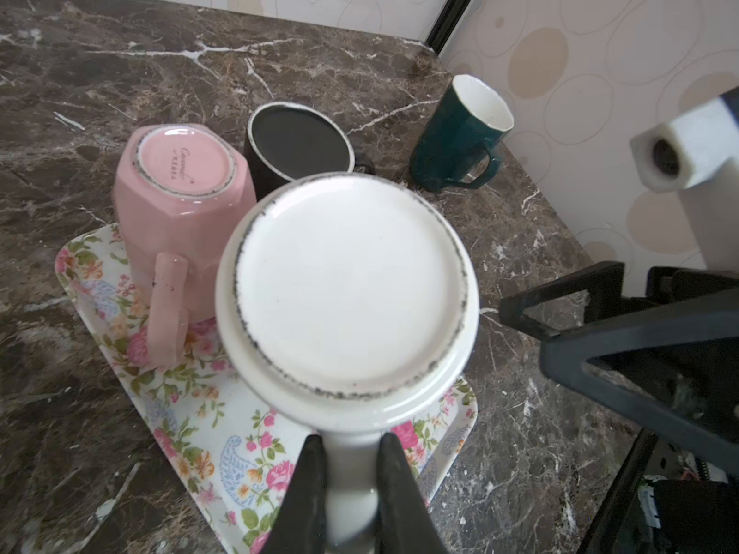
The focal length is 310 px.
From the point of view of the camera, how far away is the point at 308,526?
57 mm

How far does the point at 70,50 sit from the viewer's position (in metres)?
0.281

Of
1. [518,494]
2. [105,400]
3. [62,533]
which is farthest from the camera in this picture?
[518,494]

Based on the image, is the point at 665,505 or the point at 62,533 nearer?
the point at 62,533

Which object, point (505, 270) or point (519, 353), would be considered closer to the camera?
point (519, 353)

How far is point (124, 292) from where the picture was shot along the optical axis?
0.213 metres

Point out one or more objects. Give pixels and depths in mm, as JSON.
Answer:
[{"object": "tray", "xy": [206, 421], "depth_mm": 203}, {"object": "pink mug", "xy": [178, 192], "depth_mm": 145}]

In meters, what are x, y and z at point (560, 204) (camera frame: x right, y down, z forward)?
(0.368, -0.131, 0.627)

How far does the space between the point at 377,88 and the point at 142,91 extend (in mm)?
327

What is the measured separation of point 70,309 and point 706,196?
368 millimetres

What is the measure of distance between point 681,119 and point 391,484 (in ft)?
0.638

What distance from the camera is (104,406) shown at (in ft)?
0.605

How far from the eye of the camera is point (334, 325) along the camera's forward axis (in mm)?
74

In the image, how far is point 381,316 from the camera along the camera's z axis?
7.6 centimetres

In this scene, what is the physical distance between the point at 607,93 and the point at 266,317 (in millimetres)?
681

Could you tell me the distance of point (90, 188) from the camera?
0.775ft

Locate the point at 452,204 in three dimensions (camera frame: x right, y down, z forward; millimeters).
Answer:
(115, -95, 444)

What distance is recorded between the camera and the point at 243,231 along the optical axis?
0.259 feet
